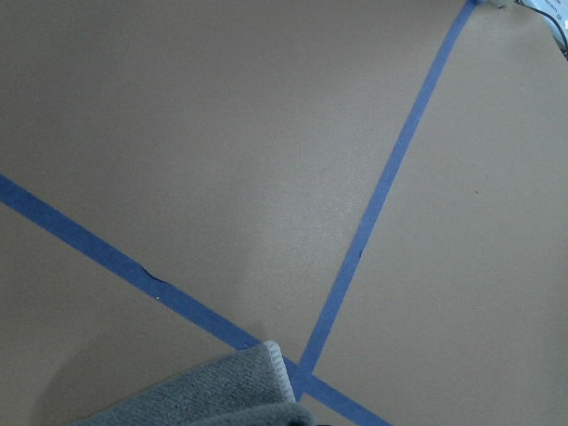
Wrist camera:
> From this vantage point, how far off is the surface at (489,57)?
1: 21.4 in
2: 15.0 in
2
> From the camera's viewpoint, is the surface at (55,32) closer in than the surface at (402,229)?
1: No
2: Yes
2
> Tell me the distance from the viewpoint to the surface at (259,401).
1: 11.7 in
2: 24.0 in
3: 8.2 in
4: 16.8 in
3
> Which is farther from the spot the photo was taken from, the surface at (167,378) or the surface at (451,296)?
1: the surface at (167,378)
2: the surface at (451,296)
2
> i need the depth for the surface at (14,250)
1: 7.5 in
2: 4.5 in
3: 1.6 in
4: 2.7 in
1
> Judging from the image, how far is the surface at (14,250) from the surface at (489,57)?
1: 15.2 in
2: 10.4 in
1
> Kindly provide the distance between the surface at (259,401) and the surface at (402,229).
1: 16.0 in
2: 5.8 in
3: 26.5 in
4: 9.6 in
2
